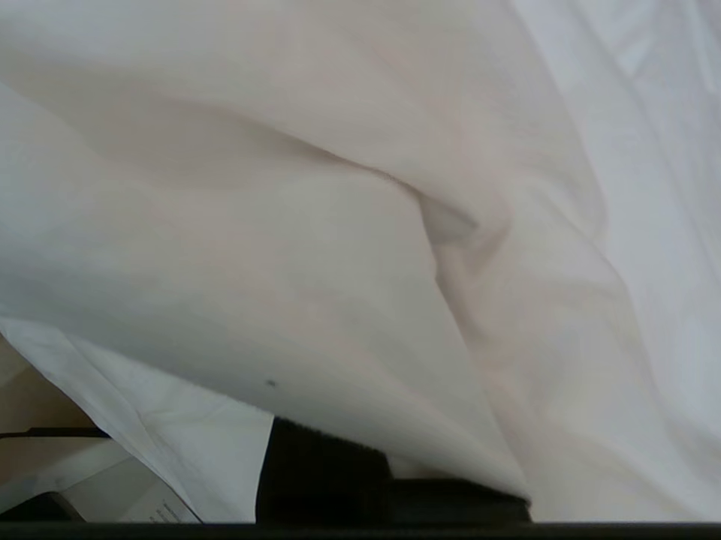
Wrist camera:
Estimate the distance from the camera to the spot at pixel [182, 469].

around 0.326m

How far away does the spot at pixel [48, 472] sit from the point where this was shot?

around 0.533m

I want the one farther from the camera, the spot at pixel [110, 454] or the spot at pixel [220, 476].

the spot at pixel [110, 454]

